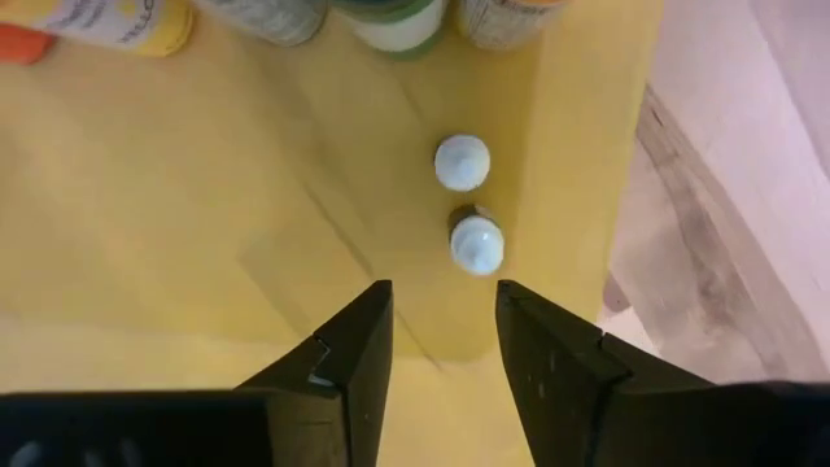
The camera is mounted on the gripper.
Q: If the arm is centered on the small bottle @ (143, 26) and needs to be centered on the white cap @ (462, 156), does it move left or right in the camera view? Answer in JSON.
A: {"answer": "right"}
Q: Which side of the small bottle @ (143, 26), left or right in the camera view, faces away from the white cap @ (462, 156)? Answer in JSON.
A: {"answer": "left"}
